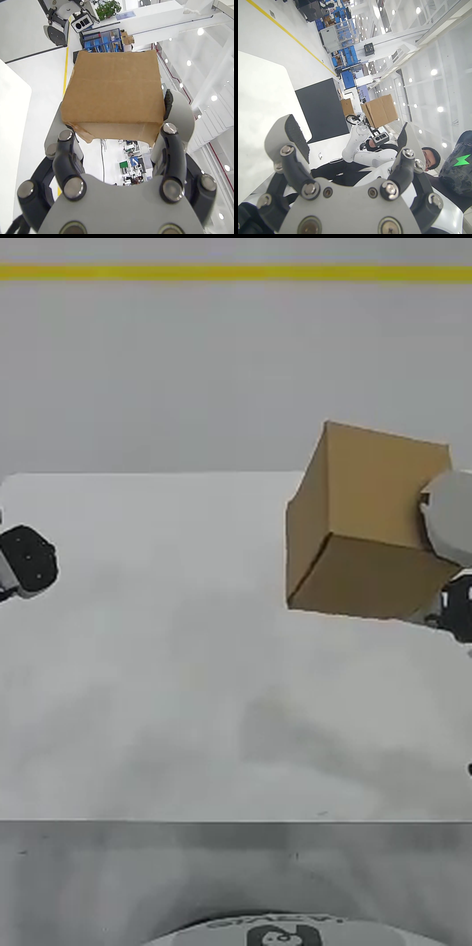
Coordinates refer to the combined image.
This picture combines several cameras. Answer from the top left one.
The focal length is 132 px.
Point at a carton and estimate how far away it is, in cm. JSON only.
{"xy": [112, 89], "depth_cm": 10.9}
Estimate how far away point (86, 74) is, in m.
0.117
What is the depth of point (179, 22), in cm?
432.2
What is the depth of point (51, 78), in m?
2.442
